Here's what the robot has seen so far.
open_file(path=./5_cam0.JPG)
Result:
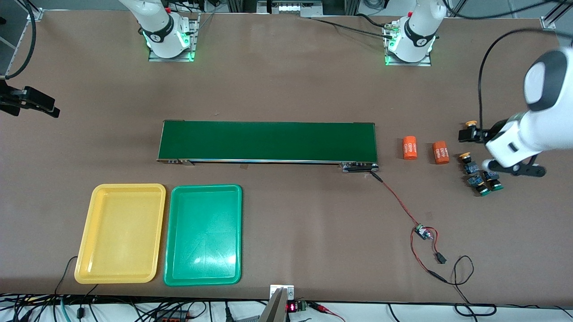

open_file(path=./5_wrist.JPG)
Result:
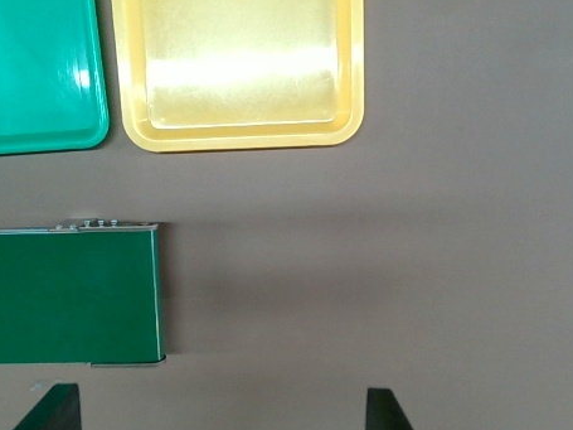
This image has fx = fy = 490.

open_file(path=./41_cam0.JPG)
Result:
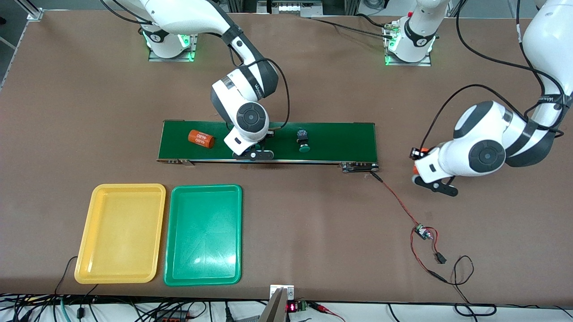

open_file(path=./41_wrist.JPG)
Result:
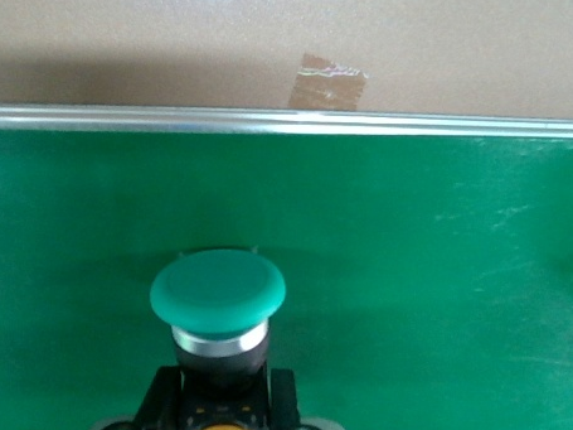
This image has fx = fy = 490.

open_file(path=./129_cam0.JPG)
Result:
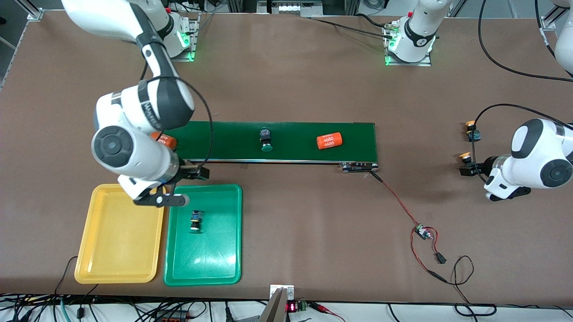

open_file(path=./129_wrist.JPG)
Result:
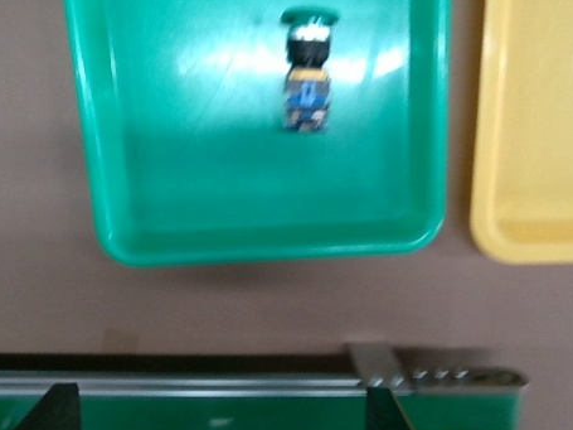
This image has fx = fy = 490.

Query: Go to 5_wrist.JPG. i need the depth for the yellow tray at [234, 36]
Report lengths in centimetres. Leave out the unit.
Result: 54.3
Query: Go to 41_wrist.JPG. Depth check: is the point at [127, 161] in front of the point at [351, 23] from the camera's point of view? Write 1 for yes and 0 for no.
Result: 1
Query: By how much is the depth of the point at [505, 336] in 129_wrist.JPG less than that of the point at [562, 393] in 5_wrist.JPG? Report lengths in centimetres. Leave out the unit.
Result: 23.4
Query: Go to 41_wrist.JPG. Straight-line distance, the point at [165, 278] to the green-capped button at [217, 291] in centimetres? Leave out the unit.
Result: 1.6
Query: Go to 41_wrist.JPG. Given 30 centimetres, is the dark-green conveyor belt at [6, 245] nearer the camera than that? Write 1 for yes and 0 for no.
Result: 1
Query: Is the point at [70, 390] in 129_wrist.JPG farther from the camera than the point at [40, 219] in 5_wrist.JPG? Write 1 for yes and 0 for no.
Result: 0
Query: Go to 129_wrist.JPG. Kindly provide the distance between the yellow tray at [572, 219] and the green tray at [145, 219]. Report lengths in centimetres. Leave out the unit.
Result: 32.8
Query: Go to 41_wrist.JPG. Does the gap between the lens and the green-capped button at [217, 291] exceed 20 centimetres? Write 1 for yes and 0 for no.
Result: 0
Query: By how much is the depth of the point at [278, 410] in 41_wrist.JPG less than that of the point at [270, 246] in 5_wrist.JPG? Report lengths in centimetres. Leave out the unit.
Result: 45.5
